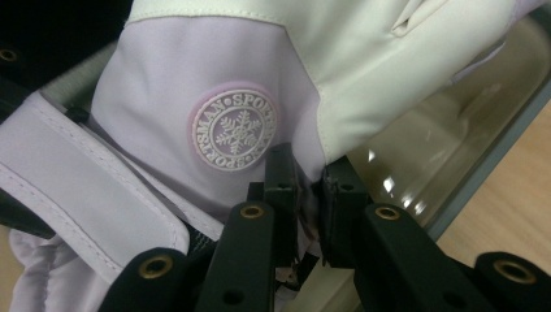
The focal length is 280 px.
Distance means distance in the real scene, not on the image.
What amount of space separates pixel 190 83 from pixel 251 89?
1.7 centimetres

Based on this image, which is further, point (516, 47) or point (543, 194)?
point (543, 194)

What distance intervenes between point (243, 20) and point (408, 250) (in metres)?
0.07

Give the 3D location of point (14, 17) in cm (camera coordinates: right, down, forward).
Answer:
(-10.3, -5.5, 11.2)

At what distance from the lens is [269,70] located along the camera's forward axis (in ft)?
0.27

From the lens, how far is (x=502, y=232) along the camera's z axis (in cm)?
17.9

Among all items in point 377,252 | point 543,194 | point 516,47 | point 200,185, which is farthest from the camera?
point 543,194

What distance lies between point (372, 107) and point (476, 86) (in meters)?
0.16

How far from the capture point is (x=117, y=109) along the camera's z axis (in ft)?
0.28

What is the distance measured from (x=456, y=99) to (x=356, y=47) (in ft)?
0.57

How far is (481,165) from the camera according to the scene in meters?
0.12

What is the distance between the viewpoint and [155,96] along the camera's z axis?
0.08 meters

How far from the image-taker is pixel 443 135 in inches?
8.15

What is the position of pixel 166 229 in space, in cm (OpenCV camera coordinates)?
(-3.1, 2.1, 8.2)

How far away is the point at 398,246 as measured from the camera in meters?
0.06

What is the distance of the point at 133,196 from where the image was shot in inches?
3.27

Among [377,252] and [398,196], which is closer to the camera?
[377,252]

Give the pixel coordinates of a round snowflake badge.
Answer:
[235, 130]
